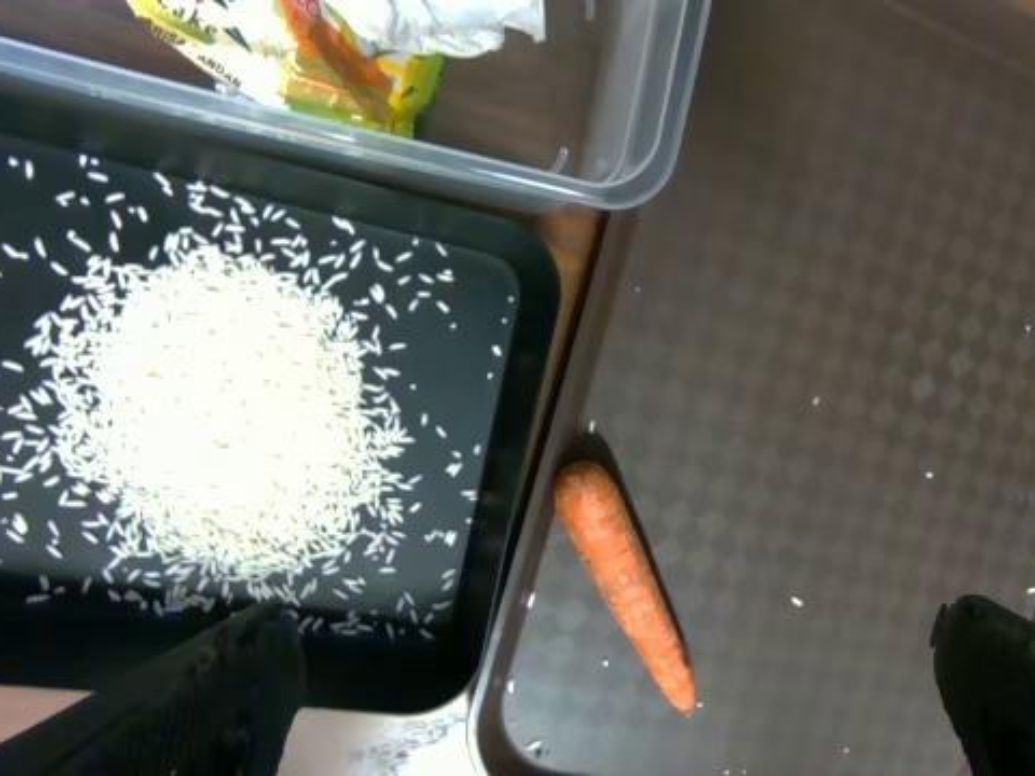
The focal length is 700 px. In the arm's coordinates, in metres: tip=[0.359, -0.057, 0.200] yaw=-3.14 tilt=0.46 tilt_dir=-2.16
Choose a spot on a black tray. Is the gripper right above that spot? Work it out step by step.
Black tray: pixel (63, 643)
Spot straight below the gripper: (477, 429)
Error right in the image ~ -0.150 m
Error up in the image ~ -0.075 m
Image right, in the arm's axes = (cos(yaw), sin(yaw)) = (cos(-3.14), sin(-3.14)) = (-1.000, -0.002)
Image up, in the arm's axes = (-sin(yaw), cos(yaw)) = (0.002, -1.000)
Move = error right * image right + error up * image up = -0.150 * (-1.000, -0.002) + (-0.075) * (0.002, -1.000) = (0.150, 0.075) m
Target = tip + move = (0.359, -0.057) + (0.150, 0.075) = (0.509, 0.018) m
Length of the move = sqrt(0.150**2 + 0.075**2) = 0.168 m
Lined up (within 0.02 m)? 0.168 >= 0.02, so no
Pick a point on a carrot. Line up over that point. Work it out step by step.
Carrot: pixel (591, 507)
Spot straight below the gripper: (477, 429)
Error right in the image ~ 0.045 m
Error up in the image ~ -0.032 m
Image right, in the arm's axes = (cos(yaw), sin(yaw)) = (cos(-3.14), sin(-3.14)) = (-1.000, -0.002)
Image up, in the arm's axes = (-sin(yaw), cos(yaw)) = (0.002, -1.000)
Move = error right * image right + error up * image up = 0.045 * (-1.000, -0.002) + (-0.032) * (0.002, -1.000) = (-0.045, 0.032) m
Target = tip + move = (0.359, -0.057) + (-0.045, 0.032) = (0.314, -0.025) m
Length of the move = sqrt((-0.045)**2 + 0.032**2) = 0.055 m
Already lined up (within 0.02 m)? 0.055 >= 0.02, so no
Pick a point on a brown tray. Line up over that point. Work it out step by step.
Brown tray: pixel (831, 313)
Spot straight below the gripper: (477, 429)
Error right in the image ~ 0.163 m
Error up in the image ~ 0.052 m
Image right, in the arm's axes = (cos(yaw), sin(yaw)) = (cos(-3.14), sin(-3.14)) = (-1.000, -0.002)
Image up, in the arm's axes = (-sin(yaw), cos(yaw)) = (0.002, -1.000)
Move = error right * image right + error up * image up = 0.163 * (-1.000, -0.002) + 0.052 * (0.002, -1.000) = (-0.163, -0.052) m
Target = tip + move = (0.359, -0.057) + (-0.163, -0.052) = (0.196, -0.109) m
Length of the move = sqrt((-0.163)**2 + (-0.052)**2) = 0.171 m
Already lined up (within 0.02 m)? 0.171 >= 0.02, so no
